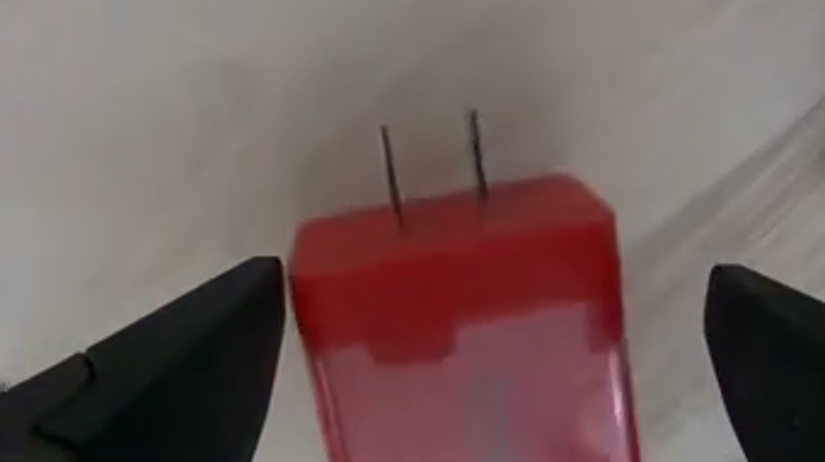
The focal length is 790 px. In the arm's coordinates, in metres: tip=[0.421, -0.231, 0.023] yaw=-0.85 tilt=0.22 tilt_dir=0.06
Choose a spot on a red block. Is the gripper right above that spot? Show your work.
Red block: pixel (470, 380)
Going straight down, the gripper lands at: (490, 293)
Error right in the picture ≈ -0.004 m
Error up in the picture ≈ -0.012 m
Picture right, in the arm's axes = (cos(yaw), sin(yaw)) = (cos(-0.85), sin(-0.85)) = (0.660, -0.751)
Picture up, in the arm's axes = (-sin(yaw), cos(yaw)) = (0.751, 0.660)
Move = error right · picture right + error up · picture up = -0.004 · (0.660, -0.751) + (-0.012) · (0.751, 0.660) = (-0.012, -0.005) m
New position = tip + move = (0.421, -0.231) + (-0.012, -0.005) = (0.409, -0.236) m
Distance to move = √((-0.012)² + (-0.005)²) = 0.013 m
Lined up (within 0.02 m)? 0.013 < 0.02, so yes
